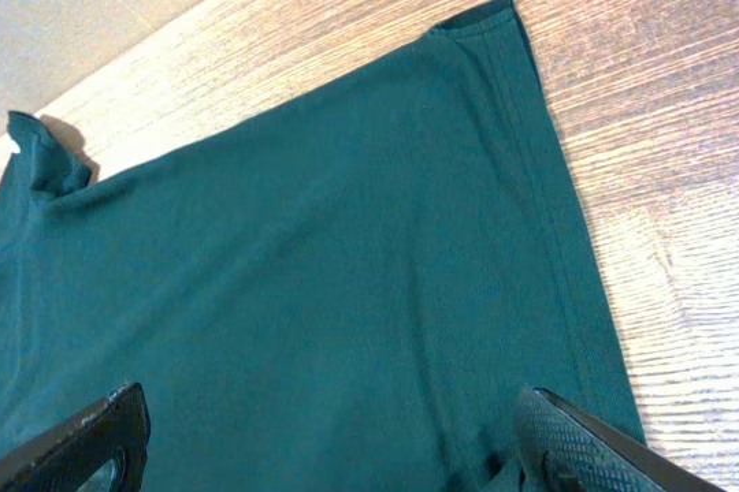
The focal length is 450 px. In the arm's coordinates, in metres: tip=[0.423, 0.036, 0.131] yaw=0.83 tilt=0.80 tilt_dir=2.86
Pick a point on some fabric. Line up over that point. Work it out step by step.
Fabric: at (326, 274)
Spot straight below the gripper: (461, 384)
Offset right in the image ≈ -0.074 m
Offset up in the image ≈ 0.061 m
Image right, in the arm's axes = (cos(yaw), sin(yaw)) = (cos(0.83), sin(0.83)) = (0.675, 0.738)
Image up, in the arm's axes = (-sin(yaw), cos(yaw)) = (-0.738, 0.675)
Move = offset right × image right + offset up × image up = -0.074 × (0.675, 0.738) + 0.061 × (-0.738, 0.675) = (-0.095, -0.013) m
Goal = tip + move = (0.423, 0.036) + (-0.095, -0.013) = (0.328, 0.023) m
Length of the move = √((-0.095)² + (-0.013)²) = 0.096 m
Lined up to begin with (within 0.02 m)? 0.096 ≥ 0.02, so no
